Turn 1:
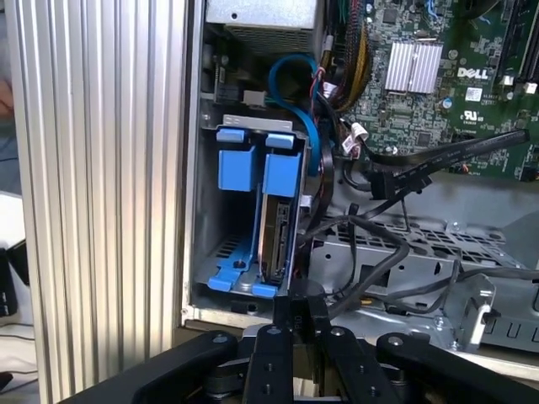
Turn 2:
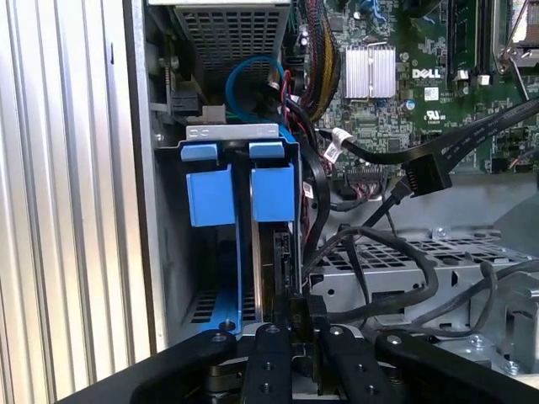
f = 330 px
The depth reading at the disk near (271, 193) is 0.16 m.
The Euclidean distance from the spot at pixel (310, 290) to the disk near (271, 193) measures 0.10 m.
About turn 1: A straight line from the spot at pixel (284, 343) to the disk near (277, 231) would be 0.12 m long.
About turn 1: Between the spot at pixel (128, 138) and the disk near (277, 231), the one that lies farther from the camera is the spot at pixel (128, 138).
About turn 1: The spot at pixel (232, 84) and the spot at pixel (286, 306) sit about 0.15 m from each other.
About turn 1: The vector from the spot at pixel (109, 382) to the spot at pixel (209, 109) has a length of 0.18 m.
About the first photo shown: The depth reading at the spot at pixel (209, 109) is 0.23 m.
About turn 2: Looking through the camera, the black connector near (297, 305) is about 0.16 m away.
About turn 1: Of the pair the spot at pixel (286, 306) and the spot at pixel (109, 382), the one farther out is the spot at pixel (286, 306).
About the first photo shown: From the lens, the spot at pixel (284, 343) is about 0.11 m away.
